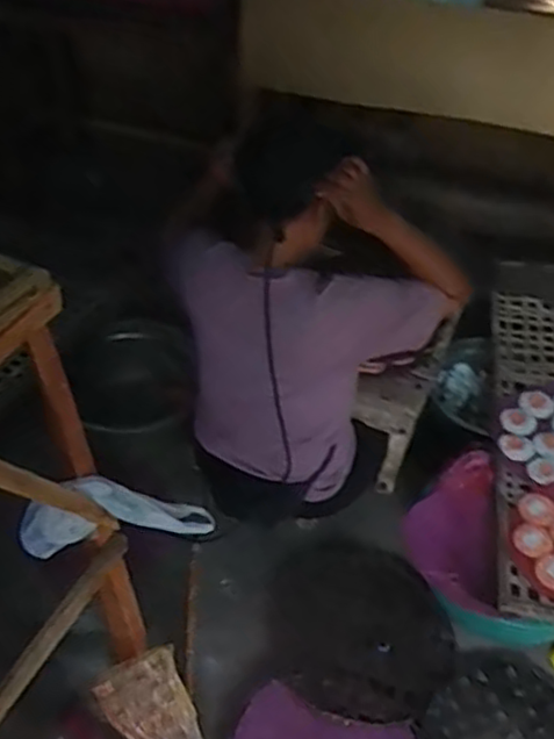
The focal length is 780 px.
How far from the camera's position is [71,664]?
151.3cm

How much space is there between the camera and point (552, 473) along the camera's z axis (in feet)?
5.329

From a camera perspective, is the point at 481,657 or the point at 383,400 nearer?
the point at 481,657

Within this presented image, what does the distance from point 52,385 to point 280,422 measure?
540mm

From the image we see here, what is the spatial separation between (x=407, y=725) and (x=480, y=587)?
0.296m

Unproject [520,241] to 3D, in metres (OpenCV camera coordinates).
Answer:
(0.695, -0.361, 2.251)

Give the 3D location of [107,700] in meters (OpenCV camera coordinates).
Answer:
(-0.290, 0.564, 1.292)

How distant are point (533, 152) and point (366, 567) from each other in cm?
116.0

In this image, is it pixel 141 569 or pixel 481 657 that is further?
pixel 141 569

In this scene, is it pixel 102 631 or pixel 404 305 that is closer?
pixel 404 305

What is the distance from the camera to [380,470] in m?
1.736

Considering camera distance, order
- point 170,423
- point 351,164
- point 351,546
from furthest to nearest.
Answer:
point 170,423 > point 351,546 > point 351,164

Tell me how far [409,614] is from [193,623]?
0.453 metres

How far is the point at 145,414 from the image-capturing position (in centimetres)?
210.4

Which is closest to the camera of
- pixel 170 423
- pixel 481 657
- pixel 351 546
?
pixel 481 657

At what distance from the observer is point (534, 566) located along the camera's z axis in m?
1.462

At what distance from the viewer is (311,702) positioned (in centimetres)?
141.4

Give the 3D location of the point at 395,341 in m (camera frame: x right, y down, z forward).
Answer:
(0.214, -0.049, 1.412)

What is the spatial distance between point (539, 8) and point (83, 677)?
5.501 ft

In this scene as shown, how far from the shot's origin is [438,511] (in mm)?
1588

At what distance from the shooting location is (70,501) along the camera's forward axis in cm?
105.6

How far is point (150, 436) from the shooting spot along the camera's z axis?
1940 mm

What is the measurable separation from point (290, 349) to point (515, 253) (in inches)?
45.33
